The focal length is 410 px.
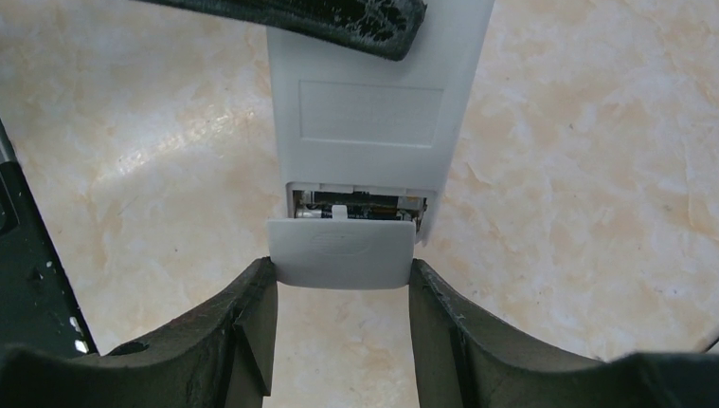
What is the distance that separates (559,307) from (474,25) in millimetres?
278

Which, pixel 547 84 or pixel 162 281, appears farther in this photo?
pixel 547 84

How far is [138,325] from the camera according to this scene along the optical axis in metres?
0.289

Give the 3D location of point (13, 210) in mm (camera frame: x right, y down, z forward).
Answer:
(-252, 4, 292)

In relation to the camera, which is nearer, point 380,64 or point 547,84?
point 380,64

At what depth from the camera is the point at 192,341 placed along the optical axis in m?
0.077

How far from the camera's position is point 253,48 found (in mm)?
322

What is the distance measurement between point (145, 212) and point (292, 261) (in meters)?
0.209

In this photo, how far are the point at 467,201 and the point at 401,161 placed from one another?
20.9 cm

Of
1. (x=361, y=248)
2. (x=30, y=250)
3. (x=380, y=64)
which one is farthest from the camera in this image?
(x=30, y=250)

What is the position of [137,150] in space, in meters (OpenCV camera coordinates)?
(-0.167, -0.040, 0.305)

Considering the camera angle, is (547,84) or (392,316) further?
(547,84)

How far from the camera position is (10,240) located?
11.36 inches

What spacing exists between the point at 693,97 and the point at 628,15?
0.087 metres

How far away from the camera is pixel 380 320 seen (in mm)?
301

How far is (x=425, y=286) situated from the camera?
0.378 feet

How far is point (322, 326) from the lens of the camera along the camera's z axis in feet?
0.977

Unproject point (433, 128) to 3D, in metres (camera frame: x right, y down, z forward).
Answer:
(0.021, -0.021, 0.115)

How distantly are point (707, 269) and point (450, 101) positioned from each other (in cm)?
34.0

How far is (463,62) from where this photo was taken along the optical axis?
0.334 ft

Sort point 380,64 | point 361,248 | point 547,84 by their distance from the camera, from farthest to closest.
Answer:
point 547,84, point 361,248, point 380,64

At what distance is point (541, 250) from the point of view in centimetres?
31.7

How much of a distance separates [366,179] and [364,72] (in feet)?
0.112
